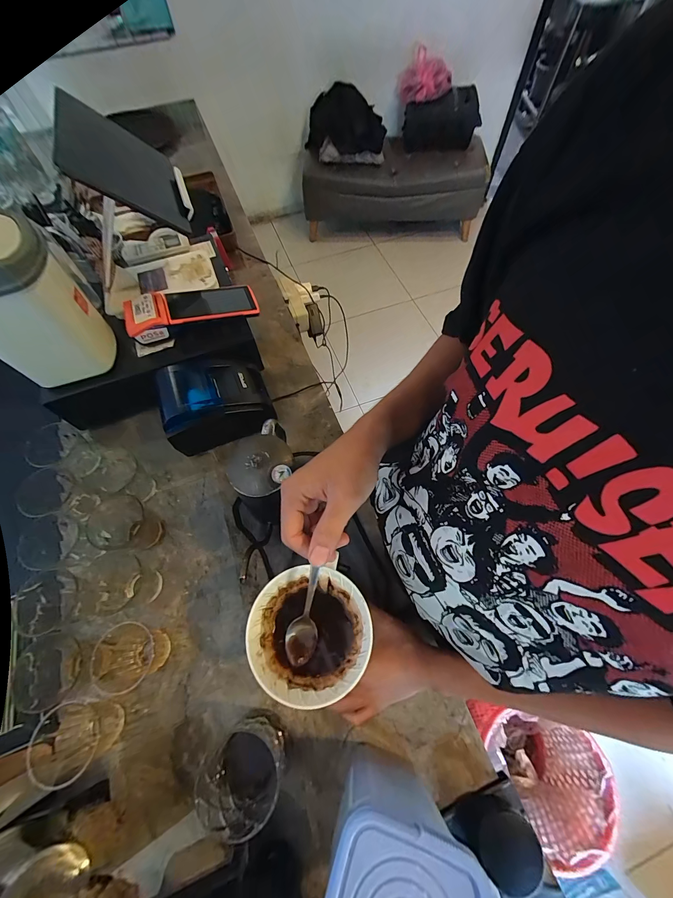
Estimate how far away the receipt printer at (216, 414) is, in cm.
57.5
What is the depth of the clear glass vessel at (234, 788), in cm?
36.6
